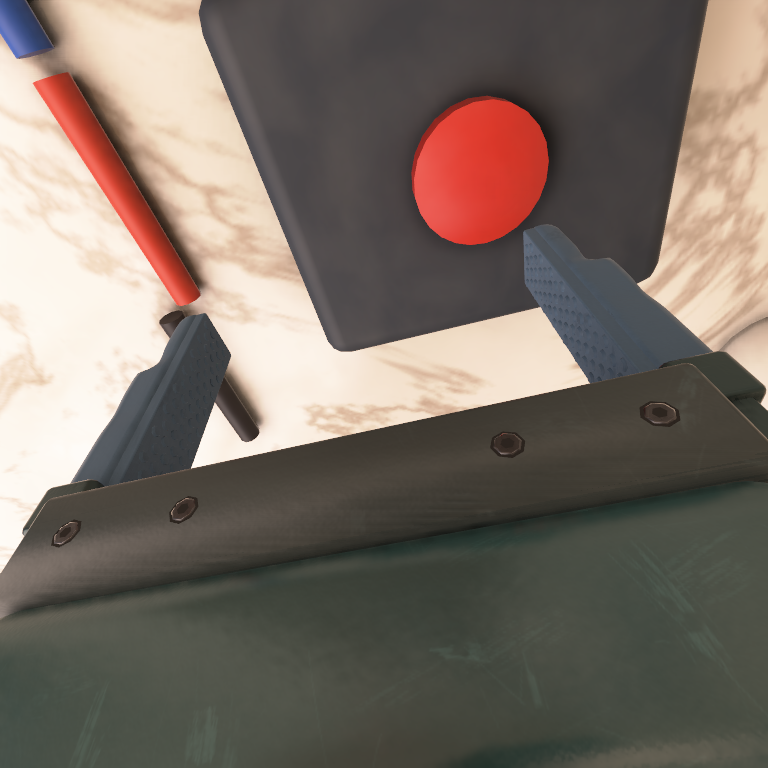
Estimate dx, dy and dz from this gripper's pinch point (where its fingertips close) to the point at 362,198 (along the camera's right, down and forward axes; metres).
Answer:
(-0.003, -0.049, 0.032)

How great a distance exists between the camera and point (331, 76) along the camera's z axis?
0.154 metres

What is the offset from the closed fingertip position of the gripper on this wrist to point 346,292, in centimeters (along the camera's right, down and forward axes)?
(-1.2, -1.5, 6.1)

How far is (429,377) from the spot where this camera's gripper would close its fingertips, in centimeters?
22.4

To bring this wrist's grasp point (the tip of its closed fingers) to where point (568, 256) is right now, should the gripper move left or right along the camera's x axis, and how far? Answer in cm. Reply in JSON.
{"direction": "right", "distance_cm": 5.8}

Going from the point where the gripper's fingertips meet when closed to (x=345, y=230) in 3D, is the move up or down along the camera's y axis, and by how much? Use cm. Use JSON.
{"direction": "up", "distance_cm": 3.9}

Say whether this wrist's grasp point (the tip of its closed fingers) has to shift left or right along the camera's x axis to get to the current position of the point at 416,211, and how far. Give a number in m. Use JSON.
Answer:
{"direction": "right", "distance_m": 0.021}

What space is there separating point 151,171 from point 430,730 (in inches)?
11.84

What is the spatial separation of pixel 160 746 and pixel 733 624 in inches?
2.22

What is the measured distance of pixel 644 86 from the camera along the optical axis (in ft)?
0.528

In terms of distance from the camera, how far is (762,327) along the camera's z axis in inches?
13.38

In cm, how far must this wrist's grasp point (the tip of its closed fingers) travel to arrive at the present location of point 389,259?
5.9

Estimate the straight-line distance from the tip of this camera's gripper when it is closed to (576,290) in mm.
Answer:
71

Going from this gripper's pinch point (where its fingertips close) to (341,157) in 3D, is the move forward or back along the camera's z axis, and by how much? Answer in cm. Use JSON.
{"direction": "forward", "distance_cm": 2.2}

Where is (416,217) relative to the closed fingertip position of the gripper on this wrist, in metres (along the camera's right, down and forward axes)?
(0.021, -0.044, 0.039)

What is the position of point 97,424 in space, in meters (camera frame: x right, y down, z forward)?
(-0.259, 0.037, 0.381)

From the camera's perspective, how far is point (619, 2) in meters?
0.145

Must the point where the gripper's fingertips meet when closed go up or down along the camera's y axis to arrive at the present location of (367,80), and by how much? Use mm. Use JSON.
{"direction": "up", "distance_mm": 81}

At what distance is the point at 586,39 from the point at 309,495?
0.185 meters

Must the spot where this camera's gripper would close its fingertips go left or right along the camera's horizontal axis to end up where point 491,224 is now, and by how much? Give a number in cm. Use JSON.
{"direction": "right", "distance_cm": 5.2}
